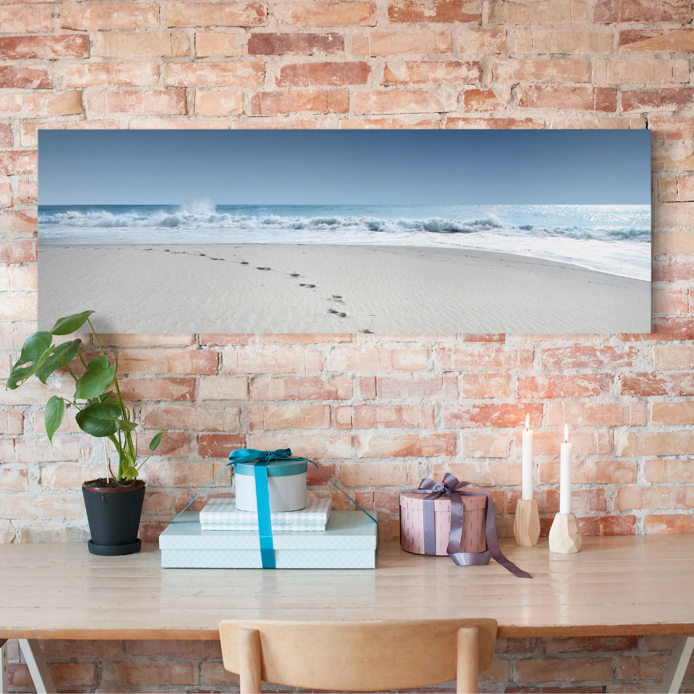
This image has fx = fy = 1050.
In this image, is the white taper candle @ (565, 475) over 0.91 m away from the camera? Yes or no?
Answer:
Yes
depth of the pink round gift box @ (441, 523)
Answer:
About 2.15 m
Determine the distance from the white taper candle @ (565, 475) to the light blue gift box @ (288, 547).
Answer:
About 0.59 m
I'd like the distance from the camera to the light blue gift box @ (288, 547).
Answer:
About 2.08 m
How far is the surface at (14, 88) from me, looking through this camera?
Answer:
About 2.28 m
